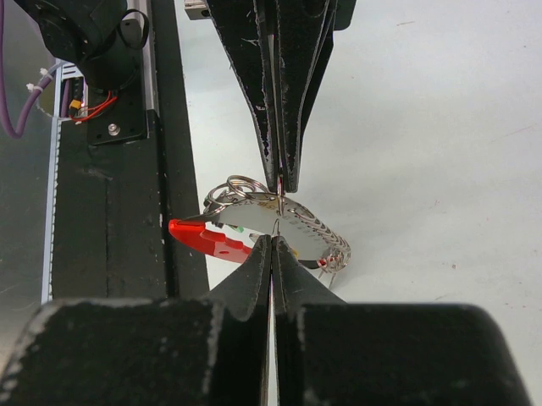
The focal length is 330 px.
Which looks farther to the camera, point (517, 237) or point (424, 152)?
point (424, 152)

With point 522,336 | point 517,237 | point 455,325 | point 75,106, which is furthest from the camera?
point 75,106

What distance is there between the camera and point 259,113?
15.5 centimetres

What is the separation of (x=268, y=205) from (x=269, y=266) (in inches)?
3.70

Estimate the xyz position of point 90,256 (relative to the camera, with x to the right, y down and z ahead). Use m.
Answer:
(-0.198, 0.055, 0.352)

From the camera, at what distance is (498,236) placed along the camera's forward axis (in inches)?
13.37

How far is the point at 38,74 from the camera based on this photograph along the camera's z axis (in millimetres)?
449

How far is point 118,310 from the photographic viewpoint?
34 mm

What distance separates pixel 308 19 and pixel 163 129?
32.5 cm

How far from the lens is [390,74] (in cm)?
42.4

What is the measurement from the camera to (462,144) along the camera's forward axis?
381mm

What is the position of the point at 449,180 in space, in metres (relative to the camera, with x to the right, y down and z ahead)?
(0.194, -0.027, 0.366)

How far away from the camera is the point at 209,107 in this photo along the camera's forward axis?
1.372ft

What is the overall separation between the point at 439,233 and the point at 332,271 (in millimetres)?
123

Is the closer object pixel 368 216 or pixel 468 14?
pixel 368 216

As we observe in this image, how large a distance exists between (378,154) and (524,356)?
23.9 centimetres

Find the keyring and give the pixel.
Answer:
(298, 231)

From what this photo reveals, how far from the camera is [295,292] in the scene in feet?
0.27
